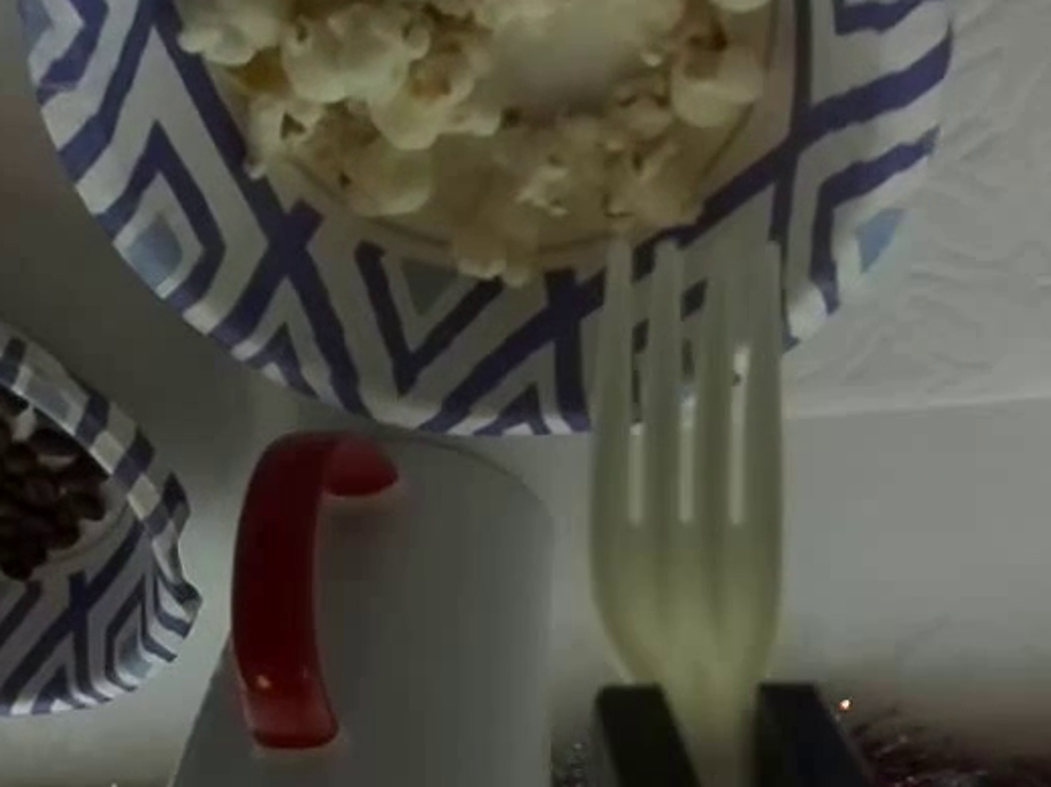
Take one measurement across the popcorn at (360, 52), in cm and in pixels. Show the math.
Physical size ≈ 2.5 cm
Opposite edges: (282, 52), (424, 52)
Size in pixels = 424 - 282 = 142 px
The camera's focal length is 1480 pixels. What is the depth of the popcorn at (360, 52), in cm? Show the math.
Distance = focal length * physical size / size in pixels = 1480 * 2.5 / 142 = 26.1 cm
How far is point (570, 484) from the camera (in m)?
0.358
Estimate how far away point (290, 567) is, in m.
0.275
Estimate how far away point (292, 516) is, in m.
0.278
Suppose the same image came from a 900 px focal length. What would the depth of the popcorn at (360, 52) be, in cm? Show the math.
Distance = focal length * physical size / size in pixels = 900 * 2.5 / 142 = 15.8 cm
